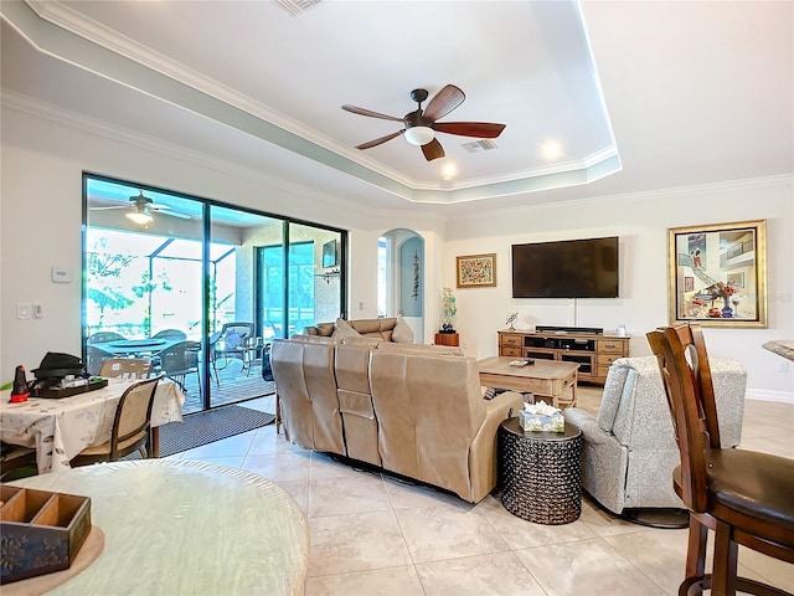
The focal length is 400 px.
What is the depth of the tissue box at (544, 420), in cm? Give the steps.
Opposite edges: (519, 421), (565, 423)
Actual size ≈ 26.1 cm
Apparent size = √((565 − 519)² + (423 − 421)²) = 46 px
Distance from the camera = focal length × actual size ÷ apparent size = 400 × 26.1 ÷ 46 = 227.0 cm
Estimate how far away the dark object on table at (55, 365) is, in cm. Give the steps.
Opposite edges: (32, 371), (85, 366)
Actual size ≈ 30.5 cm
Apparent size = √((85 − 32)² + (371 − 366)²) = 53 px
Distance from the camera = focal length × actual size ÷ apparent size = 400 × 30.5 ÷ 53 = 230.2 cm
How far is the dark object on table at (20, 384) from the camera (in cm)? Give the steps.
Opposite edges: (23, 365), (17, 403)
Actual size ≈ 20.0 cm
Apparent size = √((23 − 17)² + (403 − 365)²) = 38 px
Distance from the camera = focal length × actual size ÷ apparent size = 400 × 20.0 ÷ 38 = 210.5 cm
